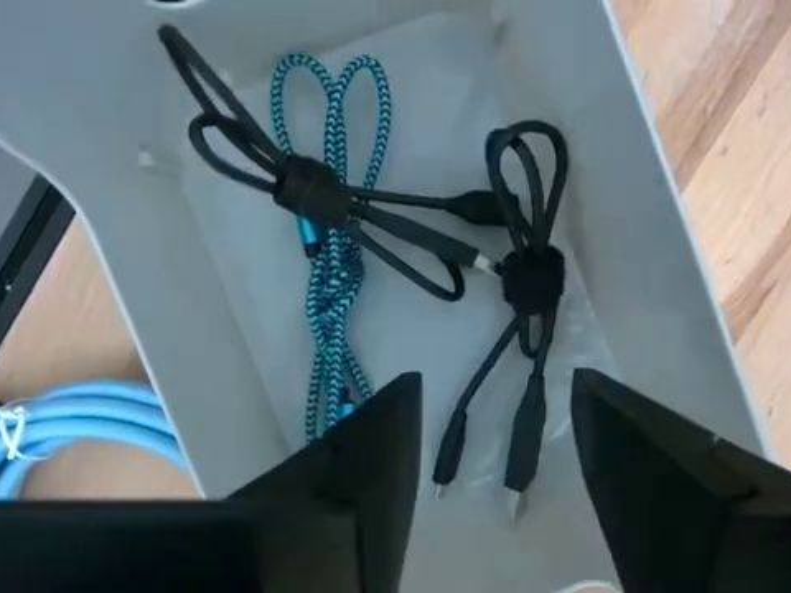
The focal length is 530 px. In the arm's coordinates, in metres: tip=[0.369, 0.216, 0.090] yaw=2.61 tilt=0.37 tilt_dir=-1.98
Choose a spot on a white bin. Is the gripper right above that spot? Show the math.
White bin: pixel (641, 196)
Going straight down, the gripper lands at: (483, 351)
Error right in the image ≈ 0.036 m
Error up in the image ≈ 0.043 m
Image right, in the arm's axes = (cos(yaw), sin(yaw)) = (cos(2.61), sin(2.61)) = (-0.862, 0.507)
Image up, in the arm's axes = (-sin(yaw), cos(yaw)) = (-0.507, -0.862)
Move = error right * image right + error up * image up = 0.036 * (-0.862, 0.507) + 0.043 * (-0.507, -0.862) = (-0.053, -0.019) m
Goal = tip + move = (0.369, 0.216) + (-0.053, -0.019) = (0.316, 0.197) m
Length of the move = sqrt((-0.053)^2 + (-0.019)^2) = 0.056 m
Lined up (within 0.02 m)? 0.056 >= 0.02, so no
